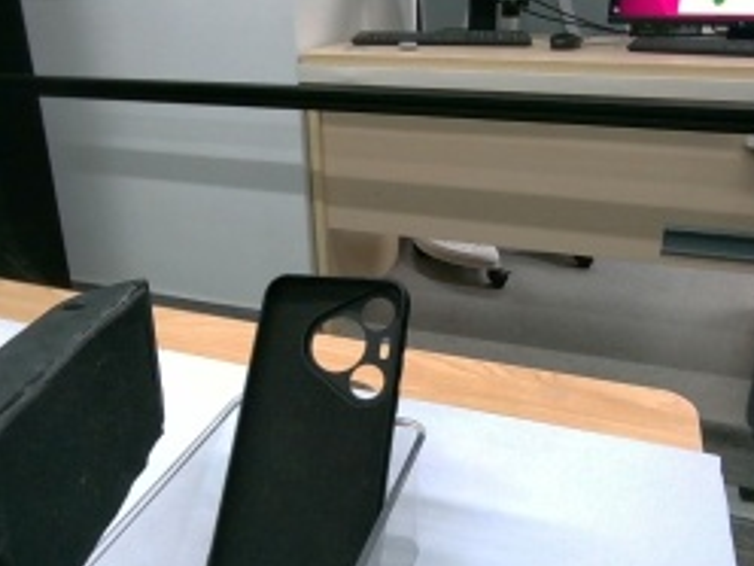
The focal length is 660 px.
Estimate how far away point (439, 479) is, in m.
0.383
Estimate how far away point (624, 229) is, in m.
1.418
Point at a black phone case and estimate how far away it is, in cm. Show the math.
Pixel: (302, 500)
Endpoints: (234, 436), (386, 468)
Size in pixels = √((386 - 234)² + (468 - 436)²) = 155 px
True size ≈ 7.6 cm
Depth = focal length × true size / size in pixels = 660 × 7.6 / 155 = 32.4 cm
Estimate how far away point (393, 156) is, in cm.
152.5
